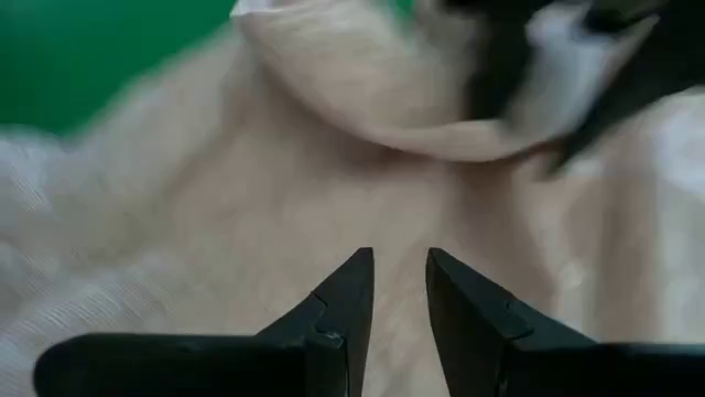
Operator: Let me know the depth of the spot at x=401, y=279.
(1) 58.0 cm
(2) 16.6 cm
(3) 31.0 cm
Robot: 2
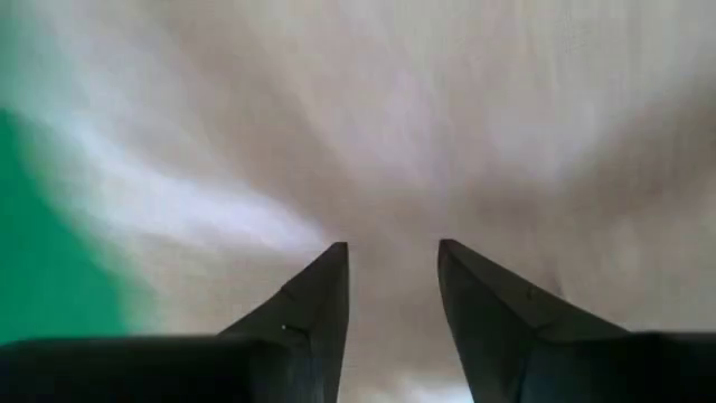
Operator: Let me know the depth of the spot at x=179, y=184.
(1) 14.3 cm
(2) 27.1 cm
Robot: 1
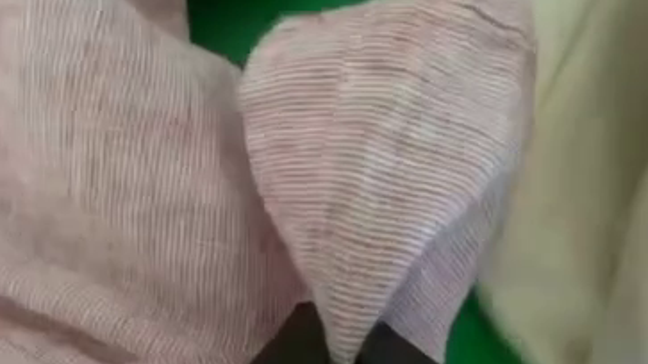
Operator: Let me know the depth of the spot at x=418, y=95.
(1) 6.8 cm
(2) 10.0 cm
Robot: 2
